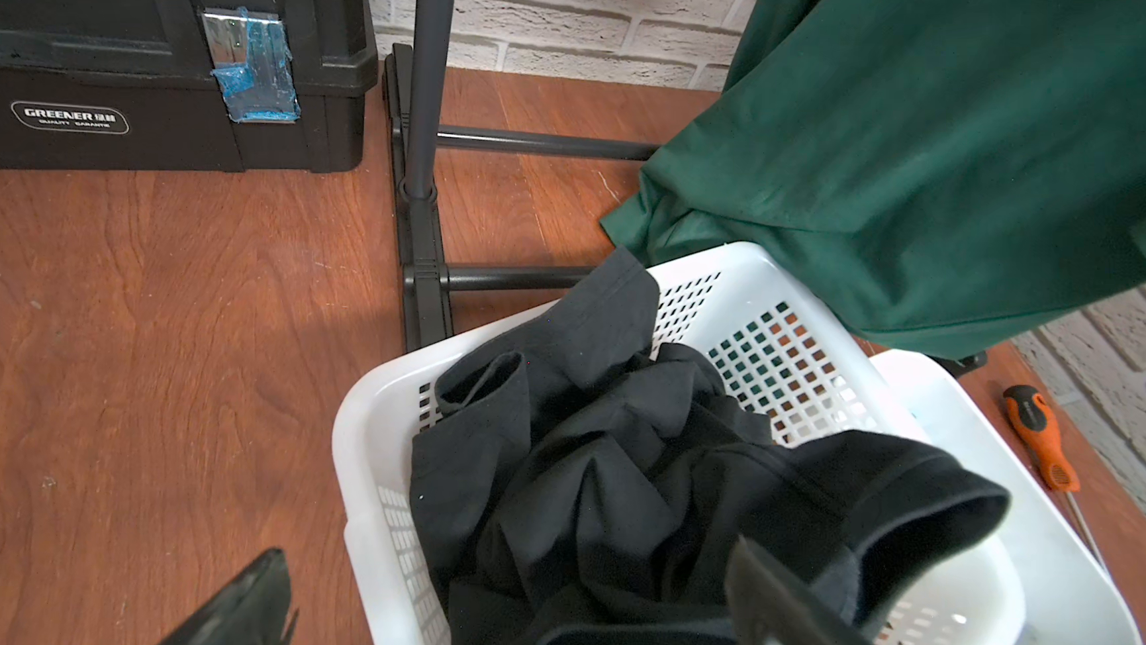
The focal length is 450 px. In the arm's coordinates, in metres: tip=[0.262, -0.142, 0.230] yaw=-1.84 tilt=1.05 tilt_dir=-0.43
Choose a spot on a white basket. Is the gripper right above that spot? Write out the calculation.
White basket: at (736, 309)
Where the gripper would land: (429, 586)
Gap right in the picture ≈ 0.234 m
Gap up in the picture ≈ 0.186 m
Picture right, in the arm's axes = (cos(yaw), sin(yaw)) = (cos(-1.84), sin(-1.84)) = (-0.266, -0.964)
Picture up, in the arm's axes = (-sin(yaw), cos(yaw)) = (0.964, -0.266)
Move = gap right * picture right + gap up * picture up = 0.234 * (-0.266, -0.964) + 0.186 * (0.964, -0.266) = (0.117, -0.275) m
Target = tip + move = (0.262, -0.142) + (0.117, -0.275) = (0.379, -0.417) m
Length of the move = sqrt(0.117^2 + (-0.275)^2) = 0.299 m
Lined up (within 0.02 m)? 0.299 >= 0.02, so no
